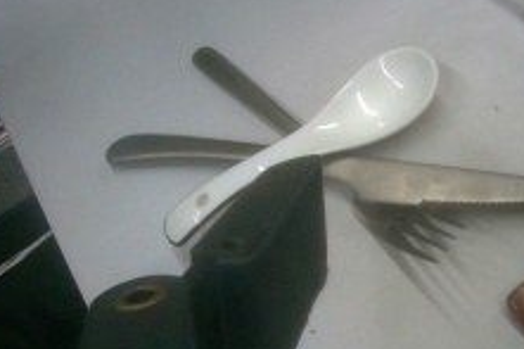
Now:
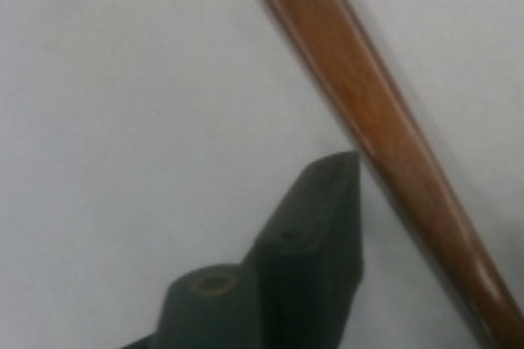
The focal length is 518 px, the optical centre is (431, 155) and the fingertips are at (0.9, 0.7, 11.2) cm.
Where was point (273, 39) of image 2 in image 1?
[523, 344]
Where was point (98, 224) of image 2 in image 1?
out of view
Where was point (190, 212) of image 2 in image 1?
out of view
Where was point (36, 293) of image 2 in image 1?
out of view
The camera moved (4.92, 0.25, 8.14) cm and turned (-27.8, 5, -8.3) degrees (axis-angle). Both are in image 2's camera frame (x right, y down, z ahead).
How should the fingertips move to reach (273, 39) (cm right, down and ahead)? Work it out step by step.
Match in image 1: (523, 344)
Lens distortion: small
Without the rotation = (523, 344) rotated by (27.8, -5, 8.3) degrees = (464, 92)
Parallax in x = 464 − 273 = 191 px
Pixels from centre = 464 − 431 = 33 px
Depth = (focal length × move right − pixels from centre × move ahead) / parallax = (518 × 4.92 − 33 × 8.14) / 191 = (2548.56 − 268.62) / 191 = 2279.94 / 191 = 11.9 cm
Right of the camera = (x − centre x) × depth / focal length = (273 − 431) × 11.9 / 518 = -3.6 cm
Down from the camera = (y − centre y) × depth / focal length = (39 − 155) × 11.9 / 518 = -2.7 cm
Offset = (right, down, depth) − fingertips = (-3.6, -2.7, 11.9) − (0.9, 0.7, 11.2) = (-4.5, -3.4, 0.7) cm
Would the fingertips close on that exact spot? no
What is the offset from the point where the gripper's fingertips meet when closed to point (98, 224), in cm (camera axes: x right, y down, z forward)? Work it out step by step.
Match in image 1: out of view, so can't triangulate
Estimated depth ≈ 11.8 cm
Right of the camera = (x − centre x) × depth / focal length = (98 − 431) × 11.8 / 518 = -7.6 cm
Down from the camera = (y − centre y) × depth / focal length = (224 − 155) × 11.8 / 518 = 1.6 cm
Offset = (right, down, depth) − fingertips = (-7.6, 1.6, 11.8) − (0.9, 0.7, 11.2) = (-8.5, 0.9, 0.6) cm
Would the fingertips close on that exact spot? no
